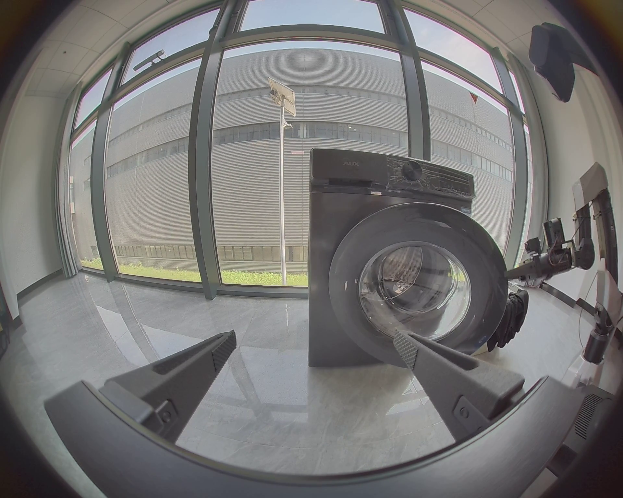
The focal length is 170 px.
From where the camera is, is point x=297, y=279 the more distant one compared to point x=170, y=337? yes
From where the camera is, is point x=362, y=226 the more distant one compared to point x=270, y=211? no
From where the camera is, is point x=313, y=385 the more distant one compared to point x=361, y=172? yes
